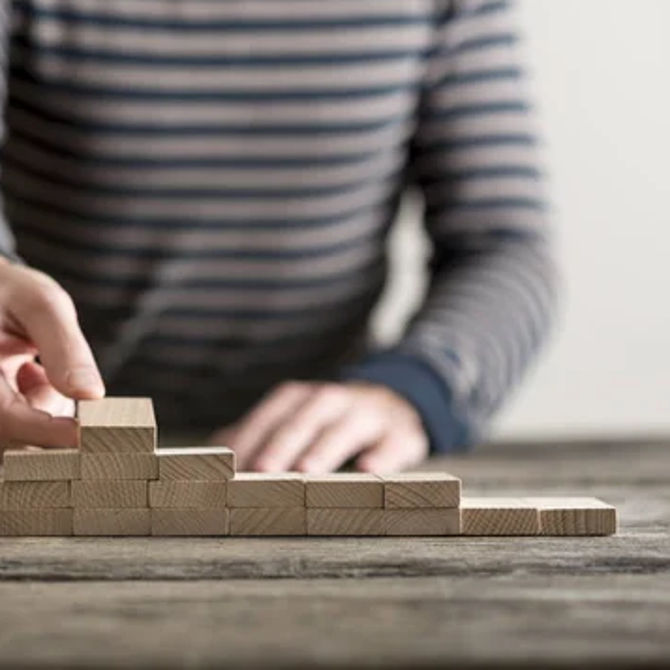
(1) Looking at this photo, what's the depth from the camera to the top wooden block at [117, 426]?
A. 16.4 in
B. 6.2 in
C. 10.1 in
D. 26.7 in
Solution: D
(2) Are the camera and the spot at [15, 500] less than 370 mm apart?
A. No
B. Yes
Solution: A
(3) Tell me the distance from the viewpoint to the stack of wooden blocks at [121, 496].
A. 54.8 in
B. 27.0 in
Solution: B
